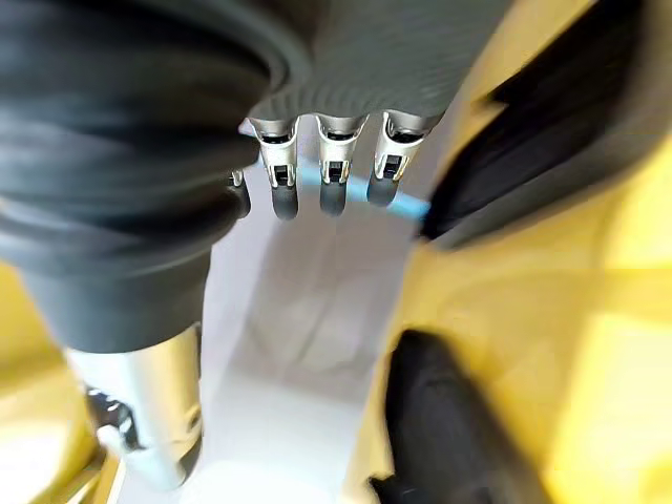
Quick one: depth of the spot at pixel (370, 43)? About 63mm.
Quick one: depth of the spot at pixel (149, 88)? About 46mm.
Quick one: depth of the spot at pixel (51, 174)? About 48mm.
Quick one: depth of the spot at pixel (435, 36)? About 63mm.
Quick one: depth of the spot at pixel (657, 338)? About 129mm.
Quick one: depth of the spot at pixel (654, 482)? About 124mm.
